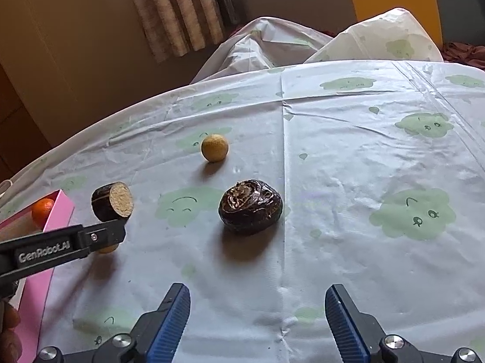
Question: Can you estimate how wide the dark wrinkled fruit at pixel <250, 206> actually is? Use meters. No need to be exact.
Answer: 0.04 m

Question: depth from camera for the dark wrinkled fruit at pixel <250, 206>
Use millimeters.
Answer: 170 mm

